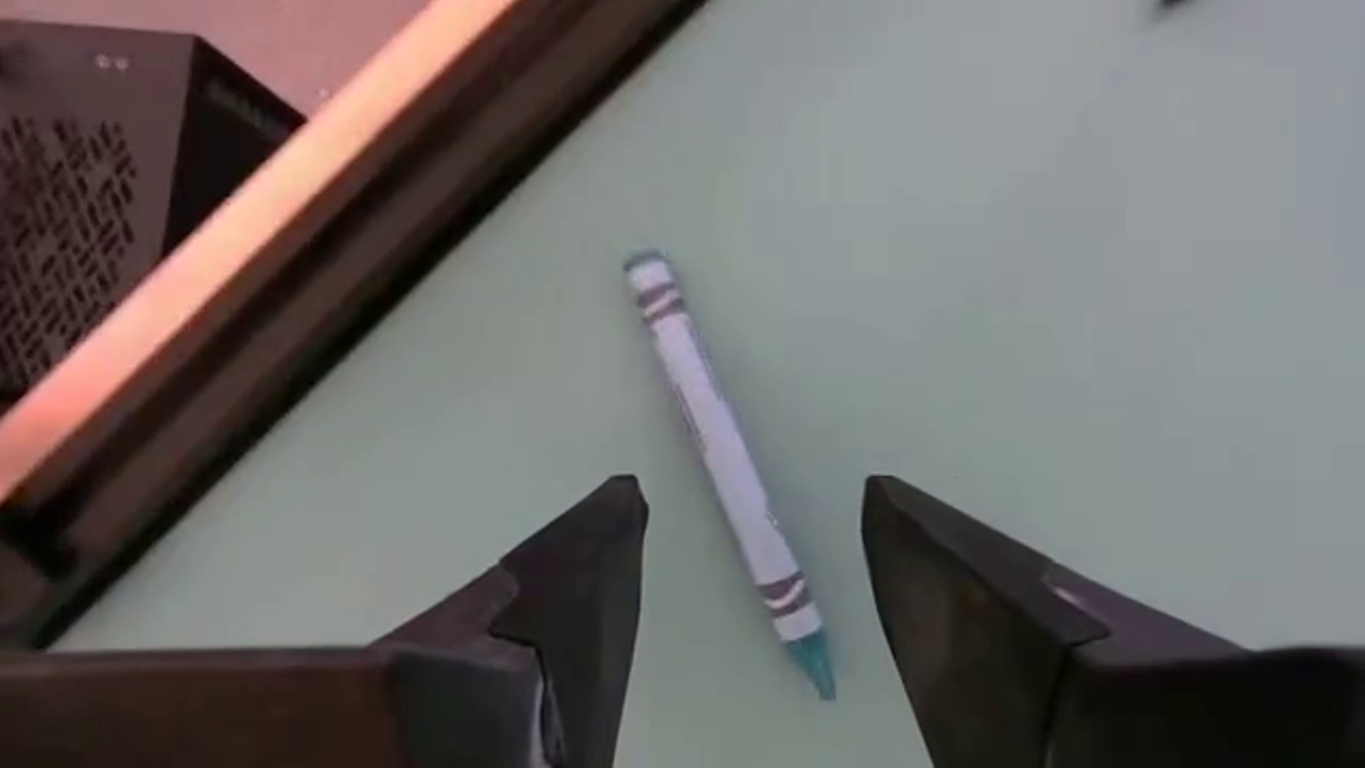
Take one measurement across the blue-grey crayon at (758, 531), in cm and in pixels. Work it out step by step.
Actual span ≈ 9.5 cm
Edge pixels: (638, 254), (830, 698)
Span in pixels = √((830 − 638)² + (698 − 254)²) = 484 px
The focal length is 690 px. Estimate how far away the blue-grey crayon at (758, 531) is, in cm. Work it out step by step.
Distance from the camera = focal length × actual span ÷ span in pixels = 690 × 9.5 ÷ 484 = 13.5 cm
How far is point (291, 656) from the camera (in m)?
0.036
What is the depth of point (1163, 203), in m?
0.137
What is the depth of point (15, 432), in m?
0.130
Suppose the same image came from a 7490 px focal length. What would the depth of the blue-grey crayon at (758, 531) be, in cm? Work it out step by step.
Distance from the camera = focal length × actual span ÷ span in pixels = 7490 × 9.5 ÷ 484 = 147.0 cm
